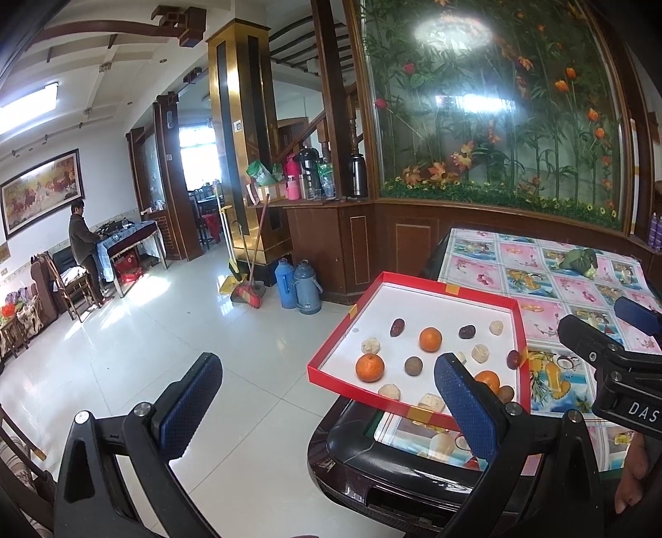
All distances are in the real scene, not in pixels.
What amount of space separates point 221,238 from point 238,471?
3.627 metres

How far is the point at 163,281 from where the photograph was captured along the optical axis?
2.765 metres

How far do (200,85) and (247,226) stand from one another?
2.239 metres

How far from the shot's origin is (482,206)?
1225 millimetres

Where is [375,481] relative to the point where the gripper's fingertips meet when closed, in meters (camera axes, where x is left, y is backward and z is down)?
(-0.046, -0.056, 0.160)

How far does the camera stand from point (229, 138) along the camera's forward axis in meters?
1.829

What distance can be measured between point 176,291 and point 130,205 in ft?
8.764

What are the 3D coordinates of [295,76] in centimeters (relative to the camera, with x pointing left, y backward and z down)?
(58.3, -340.2, -357.6)

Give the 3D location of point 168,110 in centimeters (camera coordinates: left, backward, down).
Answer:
(219.7, -239.9, -232.1)

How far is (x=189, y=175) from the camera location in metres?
3.470

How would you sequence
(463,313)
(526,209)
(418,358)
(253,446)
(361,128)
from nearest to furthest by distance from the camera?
(418,358), (463,313), (253,446), (526,209), (361,128)

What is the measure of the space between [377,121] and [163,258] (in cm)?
334.8

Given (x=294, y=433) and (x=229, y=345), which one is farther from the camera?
(x=229, y=345)

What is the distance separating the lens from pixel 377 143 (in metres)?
1.449

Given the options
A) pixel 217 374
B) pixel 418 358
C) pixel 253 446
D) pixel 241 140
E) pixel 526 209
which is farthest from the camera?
pixel 241 140

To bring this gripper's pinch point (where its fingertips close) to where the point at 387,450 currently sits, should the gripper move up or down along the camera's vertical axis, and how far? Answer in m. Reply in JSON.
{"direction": "down", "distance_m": 0.135}

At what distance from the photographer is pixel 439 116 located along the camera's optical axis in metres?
1.172

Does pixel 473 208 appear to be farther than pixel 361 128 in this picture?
No

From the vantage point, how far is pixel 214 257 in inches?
128.56

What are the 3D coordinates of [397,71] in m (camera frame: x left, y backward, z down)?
(-0.429, -1.149, -1.297)

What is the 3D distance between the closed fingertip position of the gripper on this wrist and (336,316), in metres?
1.653

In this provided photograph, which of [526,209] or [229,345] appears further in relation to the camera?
[229,345]

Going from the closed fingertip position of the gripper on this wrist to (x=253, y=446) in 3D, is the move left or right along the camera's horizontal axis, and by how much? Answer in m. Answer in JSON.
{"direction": "left", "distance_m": 0.333}

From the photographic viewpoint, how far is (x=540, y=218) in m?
1.037

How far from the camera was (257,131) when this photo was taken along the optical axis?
184.9 centimetres

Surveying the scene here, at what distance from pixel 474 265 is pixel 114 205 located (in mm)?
5078

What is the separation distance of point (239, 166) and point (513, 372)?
7.154 feet
